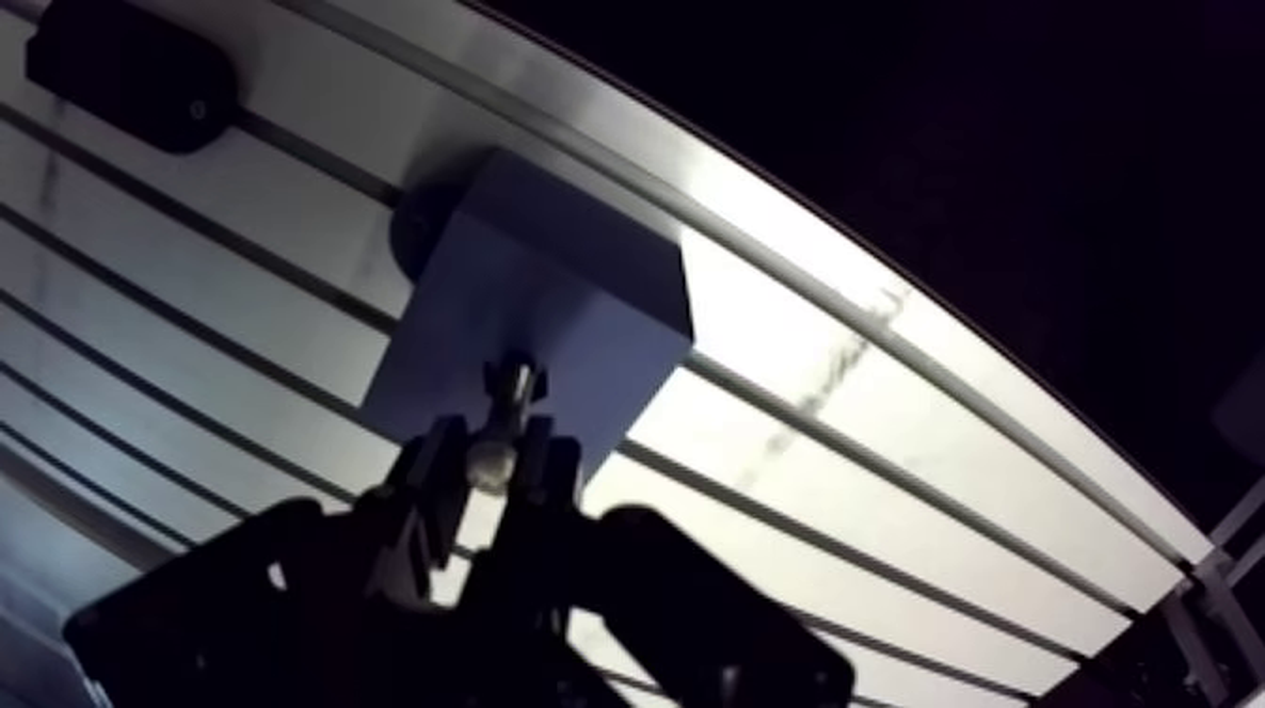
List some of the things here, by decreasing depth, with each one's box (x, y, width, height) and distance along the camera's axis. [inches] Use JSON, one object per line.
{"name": "black plastic part", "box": [26, 0, 211, 154], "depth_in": 8.2}
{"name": "blue box", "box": [361, 151, 332, 327], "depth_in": 7.3}

